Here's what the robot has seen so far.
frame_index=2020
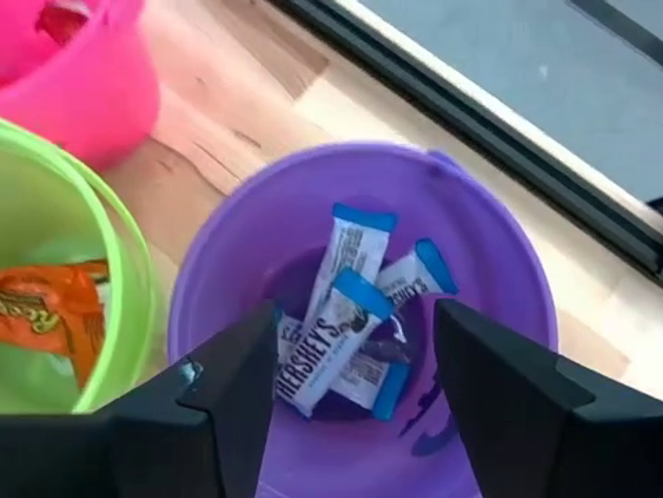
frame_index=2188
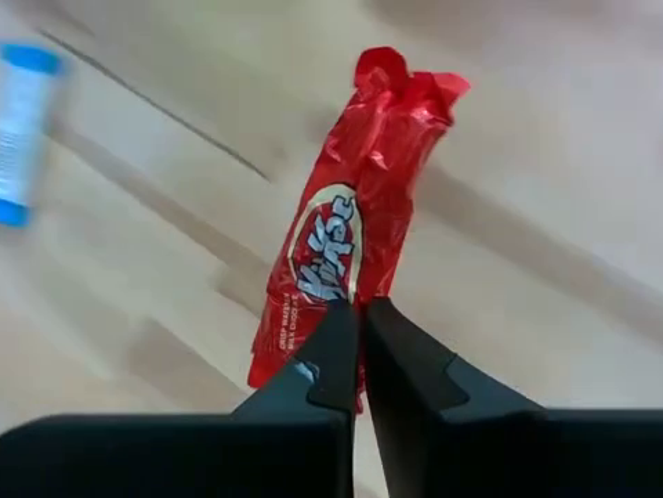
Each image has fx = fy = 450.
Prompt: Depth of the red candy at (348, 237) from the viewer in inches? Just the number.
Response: 4.0

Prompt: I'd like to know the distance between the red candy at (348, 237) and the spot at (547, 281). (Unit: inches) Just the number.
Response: 4.6

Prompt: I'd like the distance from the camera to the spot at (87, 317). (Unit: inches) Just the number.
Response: 9.0

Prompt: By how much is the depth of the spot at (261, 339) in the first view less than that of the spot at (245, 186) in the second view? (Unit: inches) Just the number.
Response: 5.2

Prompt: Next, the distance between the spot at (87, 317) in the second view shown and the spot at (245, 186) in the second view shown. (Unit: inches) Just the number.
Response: 4.3

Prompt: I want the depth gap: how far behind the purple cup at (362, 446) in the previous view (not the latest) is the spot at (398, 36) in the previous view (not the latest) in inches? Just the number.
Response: 3.2

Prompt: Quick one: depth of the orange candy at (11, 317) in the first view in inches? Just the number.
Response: 9.4

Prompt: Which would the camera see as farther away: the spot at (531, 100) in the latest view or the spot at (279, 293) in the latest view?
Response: spot at (531, 100) in the latest view

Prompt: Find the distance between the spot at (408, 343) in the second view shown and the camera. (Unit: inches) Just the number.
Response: 3.2

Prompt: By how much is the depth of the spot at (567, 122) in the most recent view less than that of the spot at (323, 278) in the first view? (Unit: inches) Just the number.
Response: 2.3

